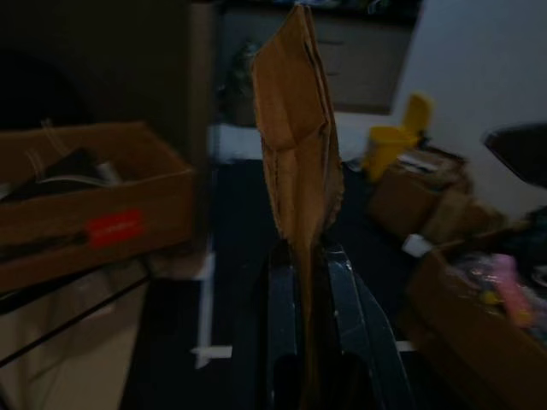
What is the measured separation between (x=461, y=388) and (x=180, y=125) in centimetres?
102.2

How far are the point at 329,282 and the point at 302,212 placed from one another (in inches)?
1.23

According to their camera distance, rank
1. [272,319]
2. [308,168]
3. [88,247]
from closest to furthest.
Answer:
[272,319]
[308,168]
[88,247]

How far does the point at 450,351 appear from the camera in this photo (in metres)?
0.919

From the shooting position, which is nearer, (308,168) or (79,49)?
(308,168)

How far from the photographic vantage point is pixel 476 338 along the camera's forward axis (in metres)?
0.849

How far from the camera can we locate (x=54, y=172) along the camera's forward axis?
64.6cm

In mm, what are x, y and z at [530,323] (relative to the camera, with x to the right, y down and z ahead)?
(565, 268, 791)

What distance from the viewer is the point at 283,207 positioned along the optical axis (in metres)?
0.113

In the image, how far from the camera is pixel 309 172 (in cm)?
10.9

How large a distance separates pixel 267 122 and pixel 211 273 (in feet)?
3.600

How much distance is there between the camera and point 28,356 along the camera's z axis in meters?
0.883

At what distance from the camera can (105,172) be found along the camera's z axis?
0.767 m

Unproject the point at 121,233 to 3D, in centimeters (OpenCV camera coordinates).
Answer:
(-30.8, 5.9, 69.1)

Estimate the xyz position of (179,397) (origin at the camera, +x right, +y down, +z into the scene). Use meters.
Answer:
(-0.233, 0.458, 0.828)

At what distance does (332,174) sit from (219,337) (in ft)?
3.124

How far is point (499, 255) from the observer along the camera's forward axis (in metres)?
0.910

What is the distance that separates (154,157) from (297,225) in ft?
2.643

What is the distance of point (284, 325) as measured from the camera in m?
0.071

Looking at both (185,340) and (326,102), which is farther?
(185,340)

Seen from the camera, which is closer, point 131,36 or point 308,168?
point 308,168

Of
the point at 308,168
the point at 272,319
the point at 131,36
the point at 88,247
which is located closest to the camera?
the point at 272,319

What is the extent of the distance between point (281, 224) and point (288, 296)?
3.6cm
